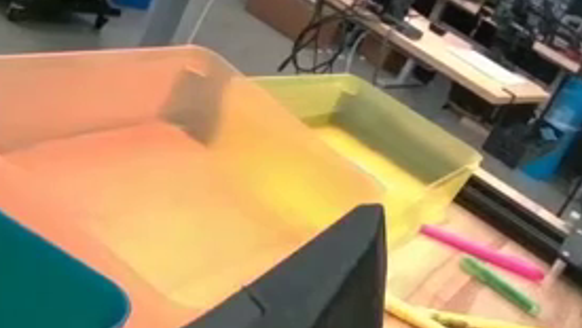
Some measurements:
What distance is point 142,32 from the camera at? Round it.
11 ft
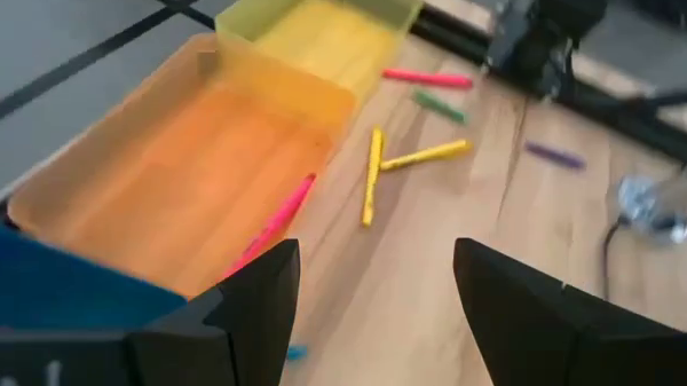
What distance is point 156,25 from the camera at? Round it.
6 ft
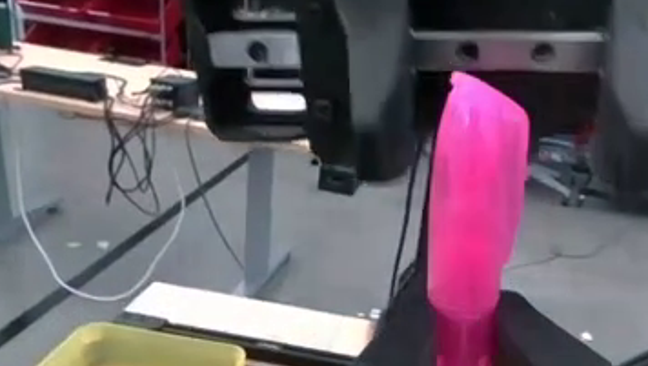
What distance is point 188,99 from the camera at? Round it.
7 ft
